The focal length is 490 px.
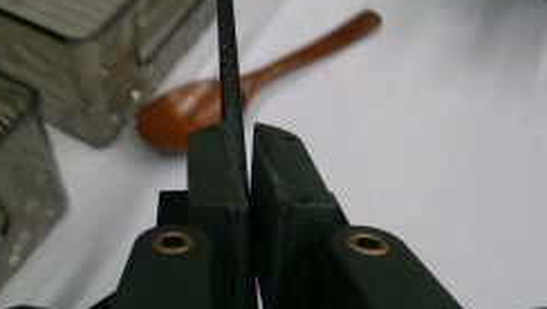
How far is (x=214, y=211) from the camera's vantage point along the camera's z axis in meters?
0.08

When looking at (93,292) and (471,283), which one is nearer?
(93,292)

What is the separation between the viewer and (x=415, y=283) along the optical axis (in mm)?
68

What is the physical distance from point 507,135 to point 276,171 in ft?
0.79

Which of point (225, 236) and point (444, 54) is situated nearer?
point (225, 236)

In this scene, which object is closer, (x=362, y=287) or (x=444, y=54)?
(x=362, y=287)

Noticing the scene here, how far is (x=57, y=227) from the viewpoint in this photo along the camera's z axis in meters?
0.22

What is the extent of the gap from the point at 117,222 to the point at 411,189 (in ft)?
0.49

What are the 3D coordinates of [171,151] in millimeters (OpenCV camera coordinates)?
(-54, -2, 250)

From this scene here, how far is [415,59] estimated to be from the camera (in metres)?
0.32

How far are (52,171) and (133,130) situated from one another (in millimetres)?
65

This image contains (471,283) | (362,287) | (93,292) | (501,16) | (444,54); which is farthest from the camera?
(501,16)

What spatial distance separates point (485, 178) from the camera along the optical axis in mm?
274

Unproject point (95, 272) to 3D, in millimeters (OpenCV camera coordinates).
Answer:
(-80, 53, 210)

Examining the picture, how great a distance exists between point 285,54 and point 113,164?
12.8 centimetres

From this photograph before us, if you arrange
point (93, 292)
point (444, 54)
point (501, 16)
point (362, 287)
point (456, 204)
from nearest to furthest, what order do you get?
1. point (362, 287)
2. point (93, 292)
3. point (456, 204)
4. point (444, 54)
5. point (501, 16)

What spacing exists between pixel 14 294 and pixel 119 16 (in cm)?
12.8

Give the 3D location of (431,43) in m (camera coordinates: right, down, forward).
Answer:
(0.100, -0.072, 0.330)

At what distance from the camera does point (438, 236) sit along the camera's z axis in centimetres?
24.9

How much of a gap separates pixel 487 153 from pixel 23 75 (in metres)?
0.25

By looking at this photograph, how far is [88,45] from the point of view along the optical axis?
0.19 metres

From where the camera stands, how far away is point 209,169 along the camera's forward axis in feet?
0.30

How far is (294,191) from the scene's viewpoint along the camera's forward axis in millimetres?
83
